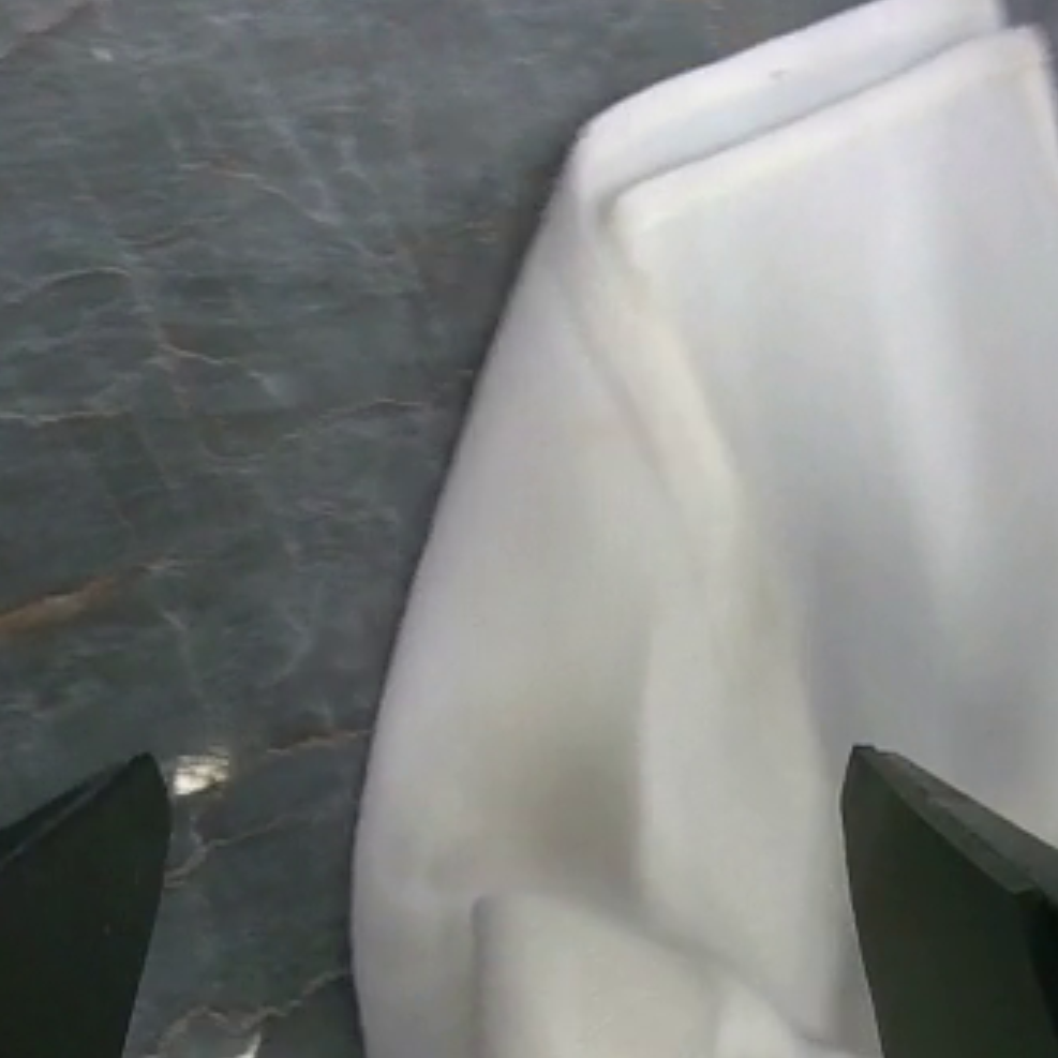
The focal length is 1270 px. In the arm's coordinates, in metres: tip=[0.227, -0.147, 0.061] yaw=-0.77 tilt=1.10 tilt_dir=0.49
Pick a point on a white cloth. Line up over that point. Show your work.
White cloth: at (824, 474)
Going straight down, the gripper lands at: (326, 792)
Offset right in the picture ≈ 0.103 m
Offset up in the picture ≈ 0.062 m
Picture right, in the arm's axes = (cos(yaw), sin(yaw)) = (cos(-0.77), sin(-0.77)) = (0.718, -0.696)
Picture up, in the arm's axes = (-sin(yaw), cos(yaw)) = (0.696, 0.718)
Move = offset right * picture right + offset up * picture up = 0.103 * (0.718, -0.696) + 0.062 * (0.696, 0.718) = (0.117, -0.027) m
New position = tip + move = (0.227, -0.147) + (0.117, -0.027) = (0.344, -0.174) m
Length of the move = sqrt(0.117^2 + (-0.027)^2) = 0.120 m
Already lined up (within 0.02 m)? 0.120 >= 0.02, so no
